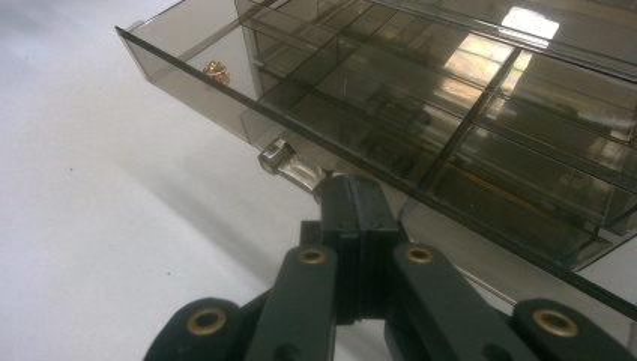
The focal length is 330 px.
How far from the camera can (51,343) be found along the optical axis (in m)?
0.16

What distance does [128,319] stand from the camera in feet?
0.55

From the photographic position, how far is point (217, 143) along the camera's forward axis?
238 millimetres

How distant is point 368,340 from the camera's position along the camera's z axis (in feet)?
0.52

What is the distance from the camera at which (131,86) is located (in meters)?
0.28

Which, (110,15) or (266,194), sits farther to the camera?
(110,15)

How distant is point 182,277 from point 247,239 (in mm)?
40

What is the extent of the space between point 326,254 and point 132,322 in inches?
5.81

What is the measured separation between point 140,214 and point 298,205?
9.9 cm

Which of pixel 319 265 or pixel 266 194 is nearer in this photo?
pixel 319 265

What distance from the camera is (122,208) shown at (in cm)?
20.7

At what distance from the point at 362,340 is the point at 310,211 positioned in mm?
78

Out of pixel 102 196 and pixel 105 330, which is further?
pixel 102 196

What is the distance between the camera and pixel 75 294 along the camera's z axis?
176 mm

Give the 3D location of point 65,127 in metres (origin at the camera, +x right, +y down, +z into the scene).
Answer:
(-0.196, -0.042, 0.252)

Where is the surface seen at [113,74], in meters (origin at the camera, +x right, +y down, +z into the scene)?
(-0.183, -0.095, 0.290)

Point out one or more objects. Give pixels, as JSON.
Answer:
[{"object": "small clear handle", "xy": [278, 160]}]

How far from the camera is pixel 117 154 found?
0.768 ft
